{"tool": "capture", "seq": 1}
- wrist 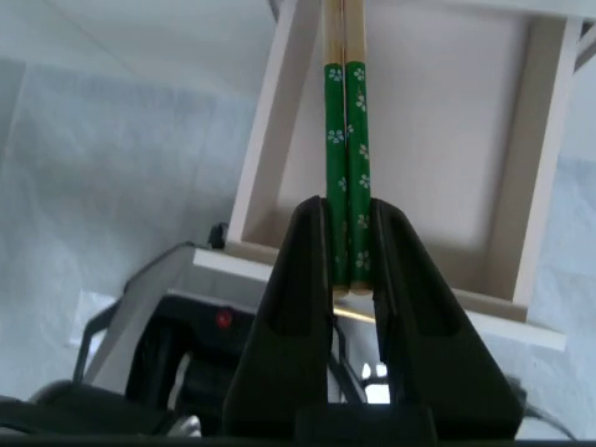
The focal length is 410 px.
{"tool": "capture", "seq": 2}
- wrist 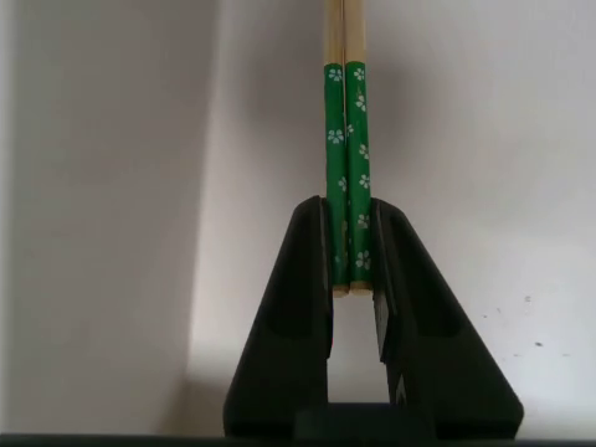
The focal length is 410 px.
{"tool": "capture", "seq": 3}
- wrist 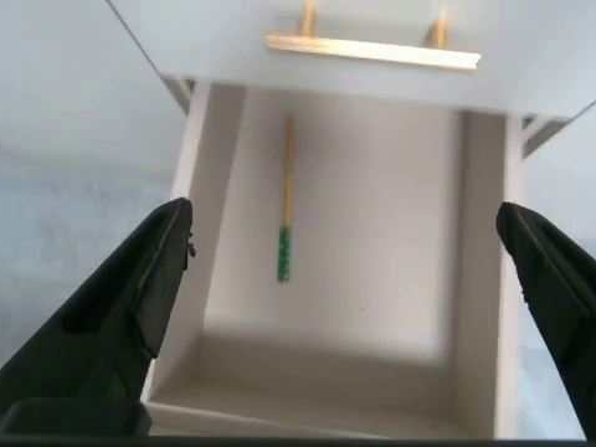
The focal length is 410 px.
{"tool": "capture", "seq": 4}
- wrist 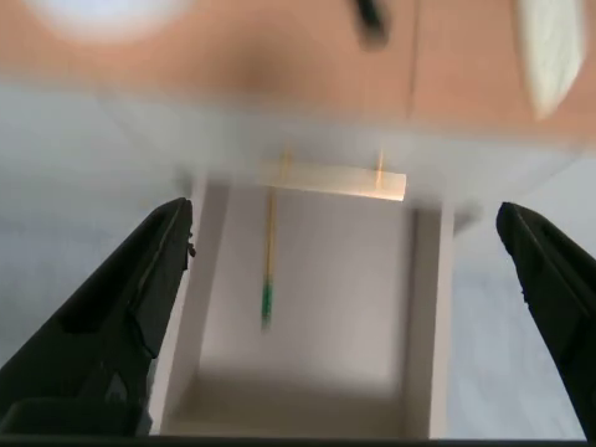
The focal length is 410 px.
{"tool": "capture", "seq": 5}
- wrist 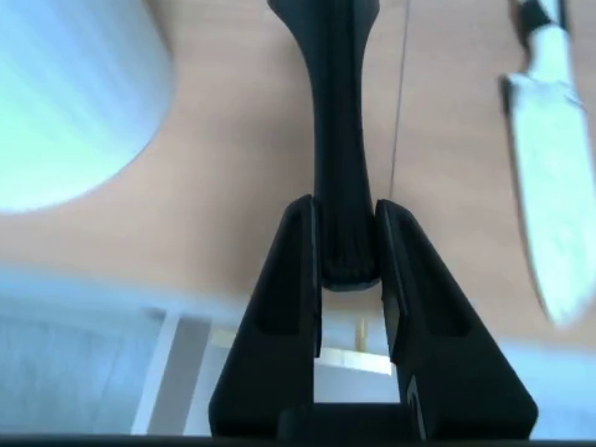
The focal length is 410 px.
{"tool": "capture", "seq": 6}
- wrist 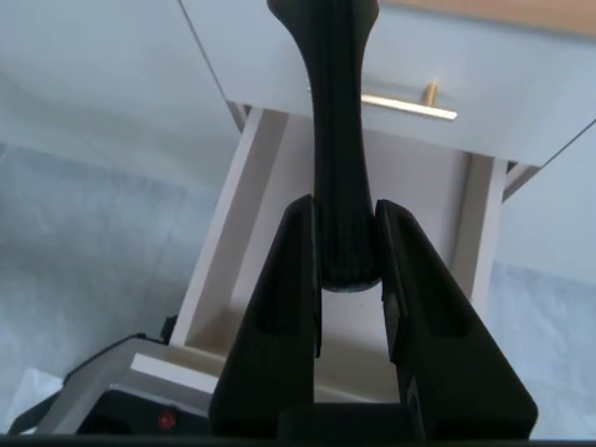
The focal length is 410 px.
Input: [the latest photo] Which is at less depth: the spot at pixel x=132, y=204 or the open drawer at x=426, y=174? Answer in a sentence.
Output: Between the spot at pixel x=132, y=204 and the open drawer at x=426, y=174, the lens is nearest to the open drawer at x=426, y=174.
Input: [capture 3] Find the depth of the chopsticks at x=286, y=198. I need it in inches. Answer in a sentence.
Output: The distance between the lens and the chopsticks at x=286, y=198 is 21.0 in.
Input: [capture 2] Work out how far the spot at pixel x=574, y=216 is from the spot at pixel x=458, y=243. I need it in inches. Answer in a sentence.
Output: Measured point to point, the spot at pixel x=574, y=216 and the spot at pixel x=458, y=243 are 2.2 in apart.
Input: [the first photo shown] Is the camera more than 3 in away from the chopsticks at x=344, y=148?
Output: yes
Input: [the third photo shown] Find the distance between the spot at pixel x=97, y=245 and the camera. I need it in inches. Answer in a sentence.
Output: Along the camera's viewing axis, the spot at pixel x=97, y=245 is 37.5 in out.
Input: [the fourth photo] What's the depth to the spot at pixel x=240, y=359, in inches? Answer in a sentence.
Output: Relative to the camera, the spot at pixel x=240, y=359 sits at a depth of 24.1 in.
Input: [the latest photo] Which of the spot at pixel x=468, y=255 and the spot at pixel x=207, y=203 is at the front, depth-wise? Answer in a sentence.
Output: In the comparison between the spot at pixel x=468, y=255 and the spot at pixel x=207, y=203, the closer to the camera is the spot at pixel x=468, y=255.
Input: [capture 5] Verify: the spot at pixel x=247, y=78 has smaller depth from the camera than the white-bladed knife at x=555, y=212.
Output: no
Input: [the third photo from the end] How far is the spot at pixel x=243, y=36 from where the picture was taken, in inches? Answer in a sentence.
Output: In camera coordinates, the spot at pixel x=243, y=36 has a depth of 11.6 in.
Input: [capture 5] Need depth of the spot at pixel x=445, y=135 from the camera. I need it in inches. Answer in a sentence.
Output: The image puts the spot at pixel x=445, y=135 at a depth of 10.5 in.
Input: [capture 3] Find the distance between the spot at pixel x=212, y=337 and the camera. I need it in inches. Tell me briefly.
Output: The spot at pixel x=212, y=337 sits 20.2 in from the camera.
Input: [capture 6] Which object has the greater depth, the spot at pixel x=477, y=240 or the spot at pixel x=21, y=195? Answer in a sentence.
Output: Ranking the spot at pixel x=477, y=240 and the spot at pixel x=21, y=195 by depth, the farther comes out as the spot at pixel x=21, y=195.
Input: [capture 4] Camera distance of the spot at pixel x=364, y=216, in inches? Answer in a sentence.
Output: Along the camera's viewing axis, the spot at pixel x=364, y=216 is 24.9 in out.
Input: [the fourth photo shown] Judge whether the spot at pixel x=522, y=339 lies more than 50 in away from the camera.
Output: no
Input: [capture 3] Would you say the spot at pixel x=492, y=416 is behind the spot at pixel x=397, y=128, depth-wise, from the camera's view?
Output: no
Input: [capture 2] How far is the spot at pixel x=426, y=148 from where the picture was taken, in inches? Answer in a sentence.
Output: The camera is separated from the spot at pixel x=426, y=148 by 8.1 in.
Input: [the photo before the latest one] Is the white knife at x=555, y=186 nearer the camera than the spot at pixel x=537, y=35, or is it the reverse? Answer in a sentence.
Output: In the depth comparison of the white knife at x=555, y=186 and the spot at pixel x=537, y=35, the closer one is the white knife at x=555, y=186.
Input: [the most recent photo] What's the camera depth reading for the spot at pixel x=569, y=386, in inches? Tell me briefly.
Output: The spot at pixel x=569, y=386 sits 35.2 in from the camera.
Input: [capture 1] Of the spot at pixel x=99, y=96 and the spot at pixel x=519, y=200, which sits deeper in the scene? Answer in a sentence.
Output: Of the spot at pixel x=99, y=96 and the spot at pixel x=519, y=200, the one with the larger depth is the spot at pixel x=99, y=96.
